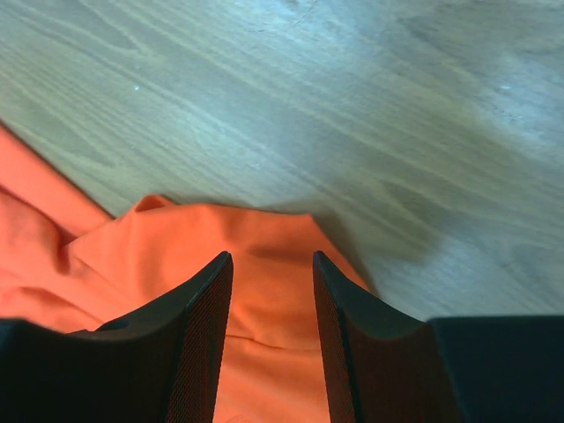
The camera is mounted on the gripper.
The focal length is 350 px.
**Question:** How far is the orange t-shirt near [265, 292] from where the picture was taken, in cm? Leave out the unit.
**Answer:** 18.1

**Question:** Sideways distance, fingertips to the orange t-shirt near [265, 292], in cm? Leave out the unit. Use signs: + is right.
**Answer:** -0.4

